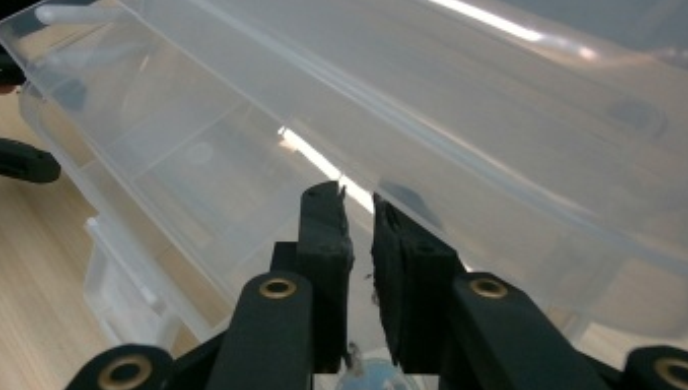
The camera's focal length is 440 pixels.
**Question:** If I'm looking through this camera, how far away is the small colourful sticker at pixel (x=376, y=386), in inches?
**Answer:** 7.4 in

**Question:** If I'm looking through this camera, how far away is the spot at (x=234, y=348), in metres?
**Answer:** 0.061 m

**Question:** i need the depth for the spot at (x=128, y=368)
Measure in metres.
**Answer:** 0.060 m

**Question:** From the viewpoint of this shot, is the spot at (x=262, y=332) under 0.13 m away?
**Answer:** yes

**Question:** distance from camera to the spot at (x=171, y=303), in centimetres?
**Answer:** 17.9 cm

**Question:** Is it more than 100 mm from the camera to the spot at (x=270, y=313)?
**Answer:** no

